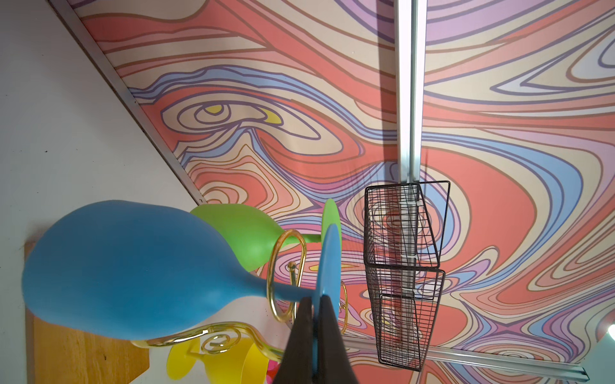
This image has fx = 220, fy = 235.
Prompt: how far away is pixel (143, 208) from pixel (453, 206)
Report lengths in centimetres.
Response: 50.0

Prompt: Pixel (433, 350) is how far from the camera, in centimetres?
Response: 79.6

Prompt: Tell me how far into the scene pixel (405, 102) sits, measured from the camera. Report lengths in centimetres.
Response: 29.4

